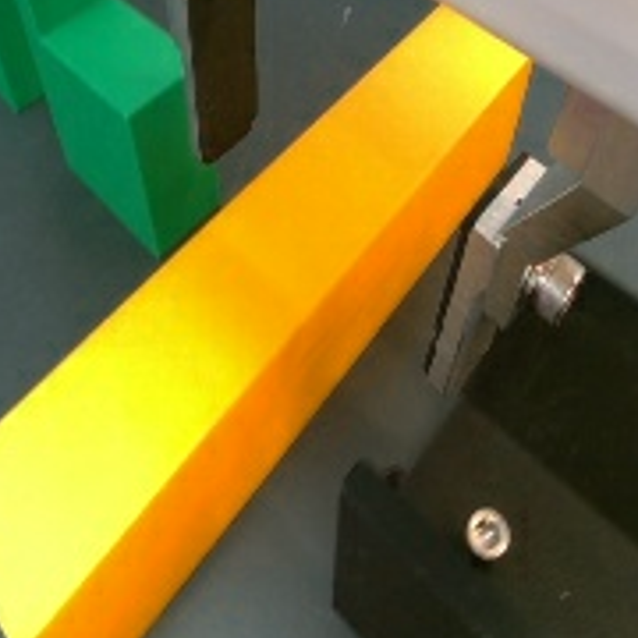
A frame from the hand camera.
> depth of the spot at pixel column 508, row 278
It's 11.3 cm away.
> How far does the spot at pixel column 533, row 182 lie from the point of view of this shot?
Roughly 11.3 cm from the viewpoint.
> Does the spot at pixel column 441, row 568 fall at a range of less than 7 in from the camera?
yep
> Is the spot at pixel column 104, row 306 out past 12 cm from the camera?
yep
